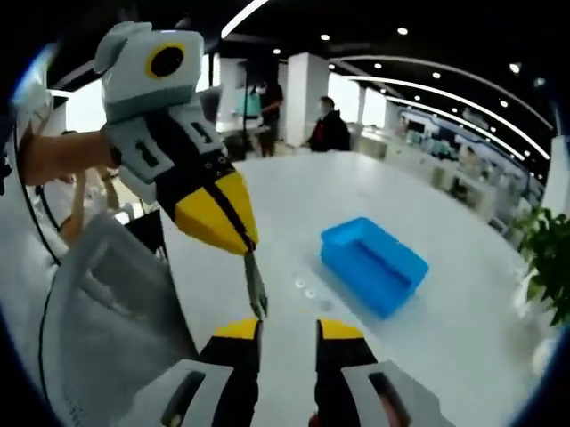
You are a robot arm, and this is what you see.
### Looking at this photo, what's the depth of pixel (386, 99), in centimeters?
Depth: 407.2 cm.

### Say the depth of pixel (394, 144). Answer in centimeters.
Depth: 217.2 cm.

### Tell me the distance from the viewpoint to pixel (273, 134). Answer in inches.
Pixel (273, 134) sits about 86.9 in away.

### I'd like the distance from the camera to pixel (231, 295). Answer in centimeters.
Around 25.3 cm.

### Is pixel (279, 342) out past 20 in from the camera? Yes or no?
no

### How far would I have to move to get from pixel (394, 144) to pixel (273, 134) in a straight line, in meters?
Estimated: 1.682 m.

